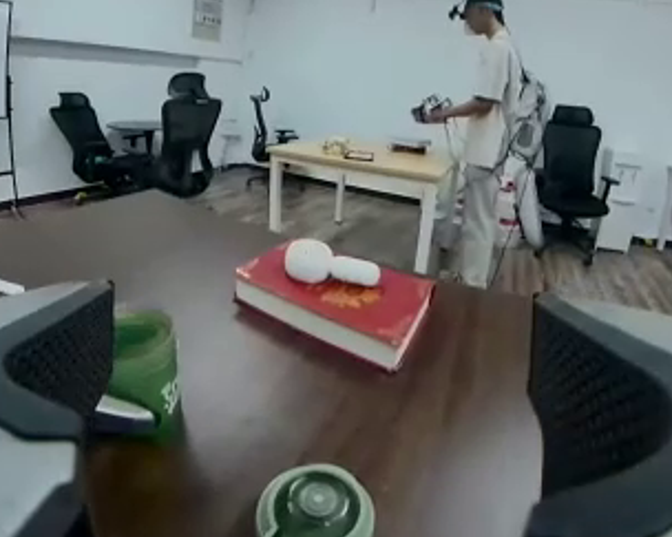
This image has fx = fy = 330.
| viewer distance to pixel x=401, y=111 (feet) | 10.0 |
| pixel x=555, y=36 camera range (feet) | 6.8 |
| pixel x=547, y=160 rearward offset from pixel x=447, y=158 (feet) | 1.7 |
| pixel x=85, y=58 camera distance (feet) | 6.9 |
